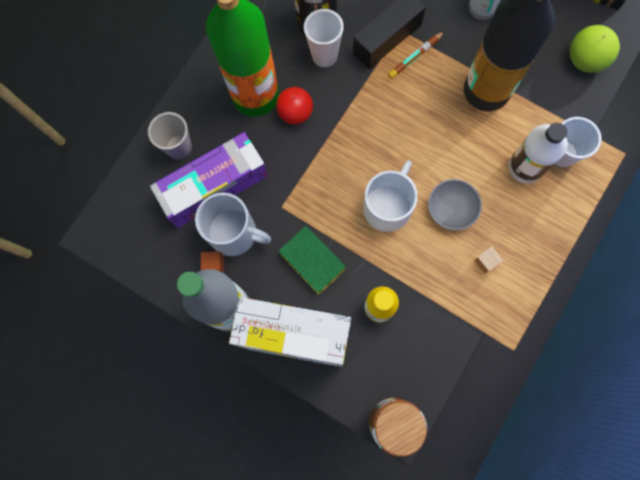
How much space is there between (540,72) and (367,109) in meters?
0.329

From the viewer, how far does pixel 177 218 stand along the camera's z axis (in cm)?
104.5

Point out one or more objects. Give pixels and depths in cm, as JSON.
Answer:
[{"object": "cup", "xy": [170, 135], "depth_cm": 111.3}]

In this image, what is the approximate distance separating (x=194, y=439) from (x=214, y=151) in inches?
41.34

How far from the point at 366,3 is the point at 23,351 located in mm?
1429

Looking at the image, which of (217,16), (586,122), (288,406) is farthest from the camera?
(288,406)

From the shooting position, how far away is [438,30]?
115.9 cm

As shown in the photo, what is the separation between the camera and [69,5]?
82.66 inches

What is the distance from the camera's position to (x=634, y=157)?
192.4cm

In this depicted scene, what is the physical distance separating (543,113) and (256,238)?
22.34 inches

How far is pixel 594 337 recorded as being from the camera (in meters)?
1.458

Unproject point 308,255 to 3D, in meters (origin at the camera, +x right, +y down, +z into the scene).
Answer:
(-0.020, 0.027, 1.046)

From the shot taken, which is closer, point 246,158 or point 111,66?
point 246,158

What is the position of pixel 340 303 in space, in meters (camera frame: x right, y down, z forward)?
(0.035, 0.109, 1.052)

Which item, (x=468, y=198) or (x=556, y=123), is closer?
(x=556, y=123)

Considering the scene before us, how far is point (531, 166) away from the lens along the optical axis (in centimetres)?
101.3

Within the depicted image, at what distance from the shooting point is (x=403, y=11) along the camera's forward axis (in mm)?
1102

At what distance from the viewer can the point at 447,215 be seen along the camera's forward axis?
3.521 feet
